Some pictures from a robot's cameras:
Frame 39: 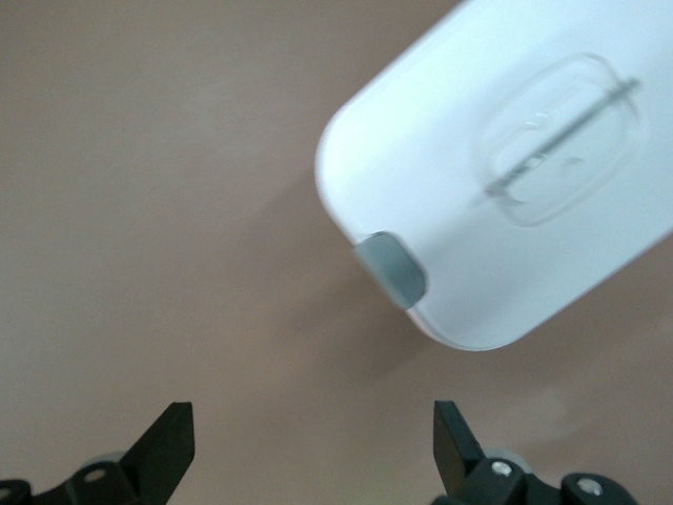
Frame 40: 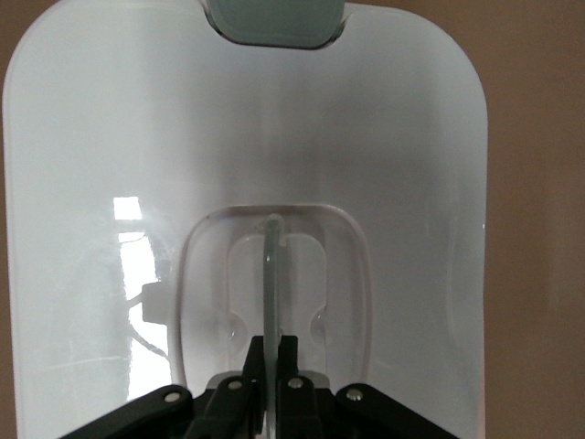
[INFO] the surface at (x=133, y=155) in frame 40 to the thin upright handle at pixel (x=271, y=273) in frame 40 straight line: 10.5 cm
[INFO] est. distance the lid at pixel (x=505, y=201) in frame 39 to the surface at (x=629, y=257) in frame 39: 11.9 cm
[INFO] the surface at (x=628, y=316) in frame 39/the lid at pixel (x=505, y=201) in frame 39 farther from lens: The surface at (x=628, y=316) in frame 39
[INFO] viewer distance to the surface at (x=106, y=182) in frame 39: 43.0 cm
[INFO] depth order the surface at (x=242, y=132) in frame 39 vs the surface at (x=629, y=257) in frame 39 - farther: The surface at (x=242, y=132) in frame 39
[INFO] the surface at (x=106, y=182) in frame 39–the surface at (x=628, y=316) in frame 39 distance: 64.0 cm
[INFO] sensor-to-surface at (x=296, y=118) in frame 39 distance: 42.3 cm
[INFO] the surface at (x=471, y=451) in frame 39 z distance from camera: 11.5 cm
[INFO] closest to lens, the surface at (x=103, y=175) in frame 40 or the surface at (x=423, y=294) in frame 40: The surface at (x=103, y=175) in frame 40
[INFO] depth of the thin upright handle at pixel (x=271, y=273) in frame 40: 19.2 cm
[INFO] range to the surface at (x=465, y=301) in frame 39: 33.1 cm
